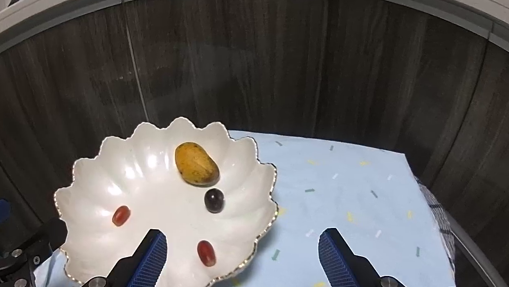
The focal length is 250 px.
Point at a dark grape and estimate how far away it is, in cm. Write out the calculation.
Pixel: (214, 200)
Edges: (212, 189), (217, 213)
Apparent span = √((217 - 212)² + (213 - 189)²) = 25 px
Physical span ≈ 3.2 cm
Depth = focal length · physical span / apparent span = 250 · 3.2 / 25 = 32.0 cm
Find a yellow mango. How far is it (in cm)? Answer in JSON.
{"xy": [197, 164], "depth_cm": 34.4}
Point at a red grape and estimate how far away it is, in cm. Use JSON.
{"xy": [121, 215], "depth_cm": 30.5}
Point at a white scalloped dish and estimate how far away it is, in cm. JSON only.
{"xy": [140, 177], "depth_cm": 36.8}
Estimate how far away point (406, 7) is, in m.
0.304
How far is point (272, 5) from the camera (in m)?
0.449
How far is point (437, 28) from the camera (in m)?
0.267
